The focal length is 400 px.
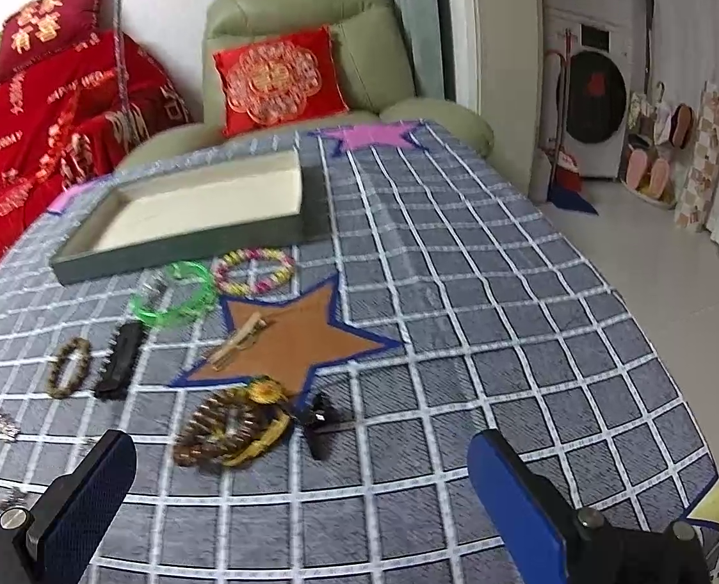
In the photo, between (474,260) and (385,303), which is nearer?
(385,303)

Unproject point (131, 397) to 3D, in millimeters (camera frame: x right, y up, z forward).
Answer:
(-162, -75, 241)

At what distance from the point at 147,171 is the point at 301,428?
2.055 ft

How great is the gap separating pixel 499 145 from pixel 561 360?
1332 mm

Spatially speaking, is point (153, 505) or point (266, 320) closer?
point (153, 505)

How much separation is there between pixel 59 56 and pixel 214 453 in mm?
2003

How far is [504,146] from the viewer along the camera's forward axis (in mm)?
1377

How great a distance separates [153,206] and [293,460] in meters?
0.435

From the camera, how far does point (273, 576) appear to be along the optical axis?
0.154 meters

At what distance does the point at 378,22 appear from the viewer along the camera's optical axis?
1.230m

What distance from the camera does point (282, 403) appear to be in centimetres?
23.0

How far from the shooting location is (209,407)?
22.3 centimetres

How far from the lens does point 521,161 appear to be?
1.433m

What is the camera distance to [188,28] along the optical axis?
1.474 meters

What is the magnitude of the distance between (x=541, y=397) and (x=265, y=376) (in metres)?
0.184

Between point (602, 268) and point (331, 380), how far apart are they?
4.709 ft

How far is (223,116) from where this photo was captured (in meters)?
1.246

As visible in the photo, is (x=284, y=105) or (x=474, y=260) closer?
(x=474, y=260)

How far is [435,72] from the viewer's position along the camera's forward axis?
133.2cm

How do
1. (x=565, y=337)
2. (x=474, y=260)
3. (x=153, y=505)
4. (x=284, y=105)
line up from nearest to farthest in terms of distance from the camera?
(x=153, y=505), (x=565, y=337), (x=474, y=260), (x=284, y=105)

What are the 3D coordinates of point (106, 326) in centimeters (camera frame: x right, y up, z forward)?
(-22.7, -2.8, 30.2)

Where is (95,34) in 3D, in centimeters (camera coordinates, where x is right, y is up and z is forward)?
(-113.5, 123.3, 121.2)

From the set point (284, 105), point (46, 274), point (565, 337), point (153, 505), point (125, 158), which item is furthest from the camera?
point (284, 105)
